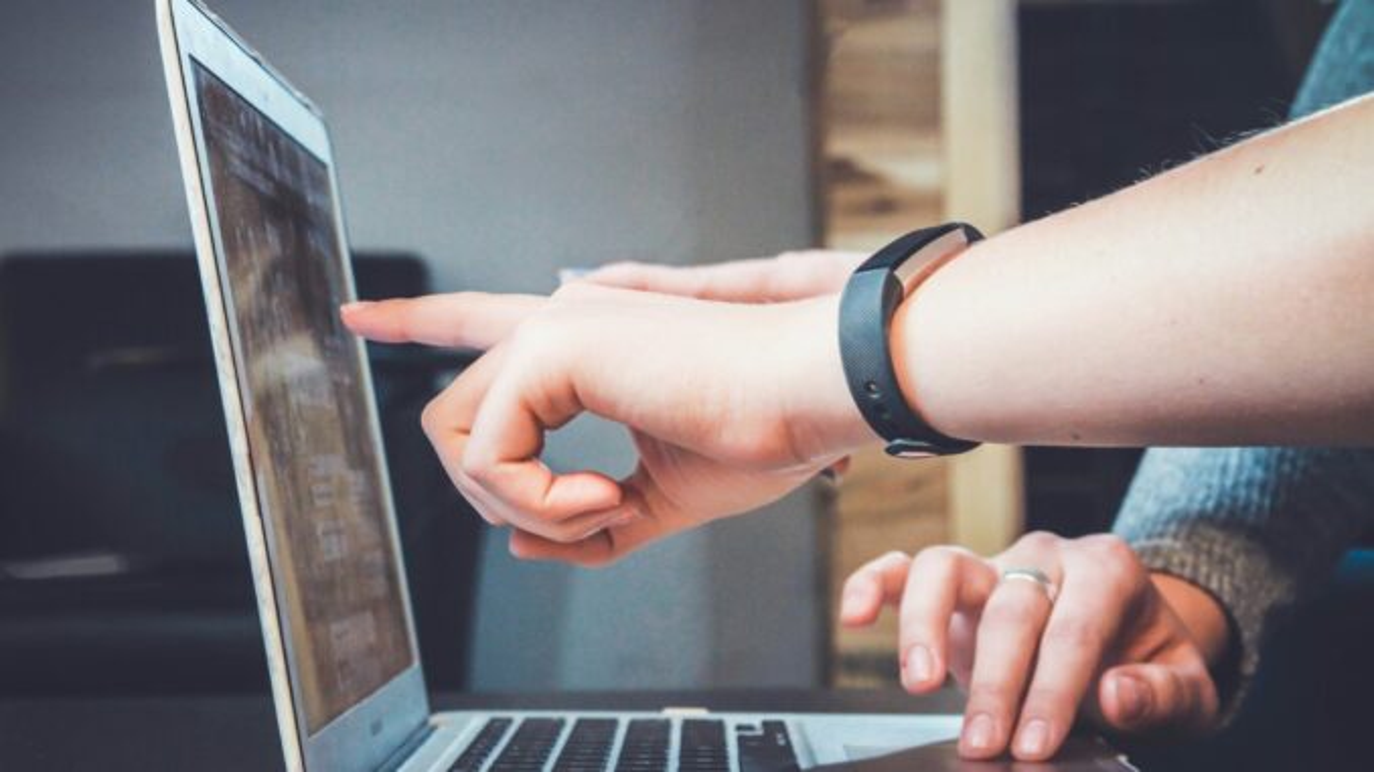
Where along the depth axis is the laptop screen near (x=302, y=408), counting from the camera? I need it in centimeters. The depth is 47.9 cm.
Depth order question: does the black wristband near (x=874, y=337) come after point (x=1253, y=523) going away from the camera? no
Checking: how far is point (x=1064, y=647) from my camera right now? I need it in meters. Depth: 0.481 m.
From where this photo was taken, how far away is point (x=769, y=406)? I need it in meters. Roughly 0.435 m from the viewpoint.
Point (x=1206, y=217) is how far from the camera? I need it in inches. 15.0 in, roughly.
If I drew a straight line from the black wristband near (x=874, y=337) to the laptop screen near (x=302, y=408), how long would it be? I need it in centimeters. Around 17.4 cm.
